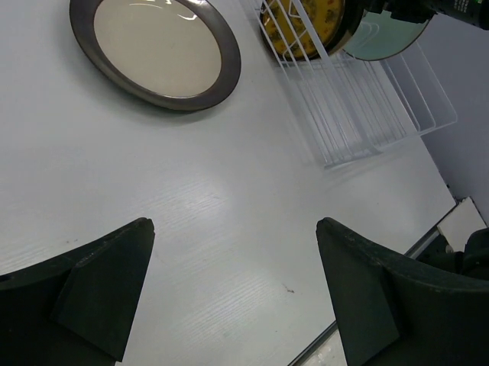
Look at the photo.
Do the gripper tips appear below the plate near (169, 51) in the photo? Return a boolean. True.
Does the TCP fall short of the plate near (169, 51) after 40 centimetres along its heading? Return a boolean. False
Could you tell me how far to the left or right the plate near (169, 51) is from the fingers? Left by 3.9 inches.
